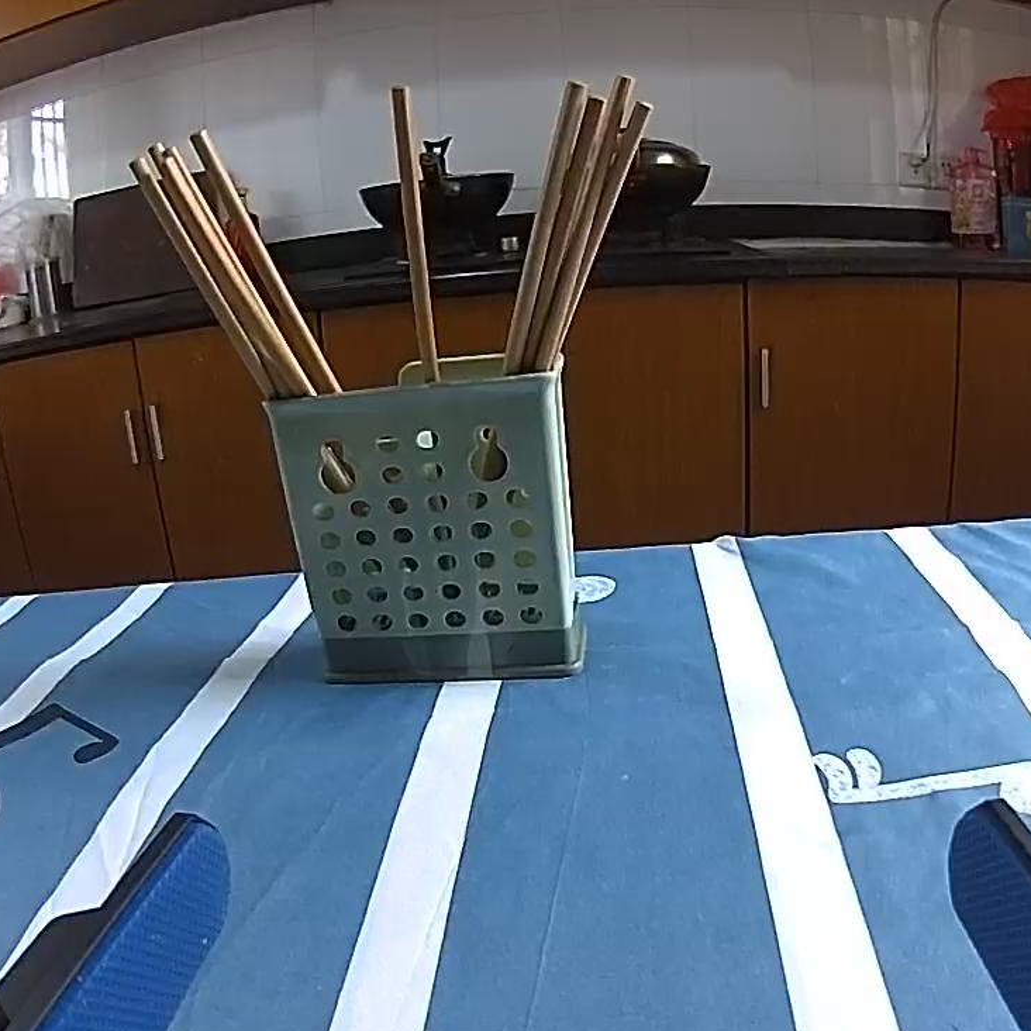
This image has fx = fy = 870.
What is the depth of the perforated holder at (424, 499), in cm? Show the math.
Physical size ≈ 13.0 cm
Edge pixels: (295, 536), (570, 510)
Apparent size = √((570 − 295)² + (536 − 510)²) = 276 px
Distance = focal length × physical size ÷ apparent size = 870 × 13.0 ÷ 276 = 41.0 cm
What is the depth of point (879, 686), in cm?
37.7
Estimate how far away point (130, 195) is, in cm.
179.2
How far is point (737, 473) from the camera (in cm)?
158.4
